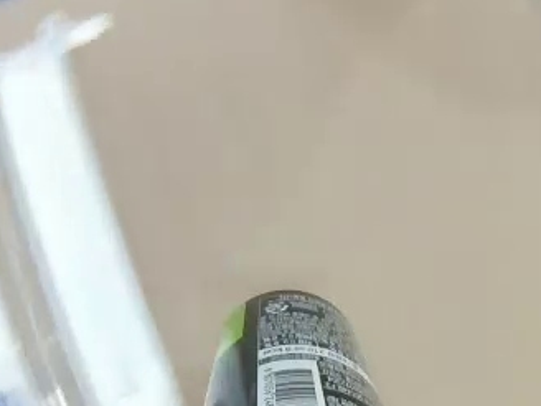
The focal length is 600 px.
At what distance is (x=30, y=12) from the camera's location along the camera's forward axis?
0.525 metres

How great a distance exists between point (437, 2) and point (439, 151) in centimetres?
14.7

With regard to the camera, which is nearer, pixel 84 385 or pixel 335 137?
pixel 84 385

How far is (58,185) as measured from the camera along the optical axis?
0.489 m

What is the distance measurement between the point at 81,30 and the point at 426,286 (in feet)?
1.248

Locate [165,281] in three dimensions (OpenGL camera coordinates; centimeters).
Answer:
(-8.5, -6.3, -47.9)

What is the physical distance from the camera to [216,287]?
1.569 feet

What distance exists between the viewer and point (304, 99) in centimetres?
50.9

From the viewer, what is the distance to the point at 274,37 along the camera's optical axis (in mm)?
520

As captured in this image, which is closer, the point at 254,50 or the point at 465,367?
the point at 465,367

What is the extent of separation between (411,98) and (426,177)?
7.2cm

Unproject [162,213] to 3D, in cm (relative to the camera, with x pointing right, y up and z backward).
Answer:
(-8.9, -0.8, -49.0)

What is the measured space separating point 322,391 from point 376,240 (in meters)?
0.364

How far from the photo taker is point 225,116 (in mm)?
505

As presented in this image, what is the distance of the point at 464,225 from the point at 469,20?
0.195 meters

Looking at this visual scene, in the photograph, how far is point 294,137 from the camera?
1.648 ft

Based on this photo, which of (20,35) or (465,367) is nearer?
(465,367)

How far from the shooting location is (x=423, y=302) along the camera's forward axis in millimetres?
477

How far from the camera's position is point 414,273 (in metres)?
0.481

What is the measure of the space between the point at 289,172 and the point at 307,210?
35 millimetres

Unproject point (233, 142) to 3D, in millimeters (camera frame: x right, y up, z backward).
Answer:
(-31, 51, -501)
